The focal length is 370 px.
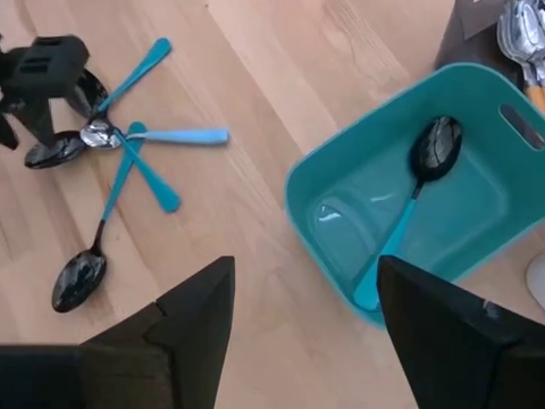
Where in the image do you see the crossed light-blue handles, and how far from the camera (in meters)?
(181, 136), 0.382 meters

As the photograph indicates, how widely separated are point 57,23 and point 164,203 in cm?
27.3

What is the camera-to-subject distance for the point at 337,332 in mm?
330

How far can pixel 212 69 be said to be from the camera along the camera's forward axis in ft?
1.33

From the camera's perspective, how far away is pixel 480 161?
1.147 feet

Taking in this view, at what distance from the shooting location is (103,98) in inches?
15.60

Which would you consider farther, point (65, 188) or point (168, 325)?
point (65, 188)

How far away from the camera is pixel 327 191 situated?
0.35 meters

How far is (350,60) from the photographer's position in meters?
0.40

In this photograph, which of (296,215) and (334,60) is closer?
(296,215)

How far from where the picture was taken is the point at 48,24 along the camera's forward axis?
1.440 feet

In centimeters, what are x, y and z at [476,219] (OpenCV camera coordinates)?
(18.8, 1.4, 33.9)

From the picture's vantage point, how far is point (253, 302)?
1.119 feet

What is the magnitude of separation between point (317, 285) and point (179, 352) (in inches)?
11.41

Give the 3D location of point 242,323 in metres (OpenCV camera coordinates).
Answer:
(-0.028, 0.109, 0.337)

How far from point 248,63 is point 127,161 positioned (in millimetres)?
168

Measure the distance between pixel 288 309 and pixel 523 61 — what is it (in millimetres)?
331

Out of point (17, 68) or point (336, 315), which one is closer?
point (17, 68)
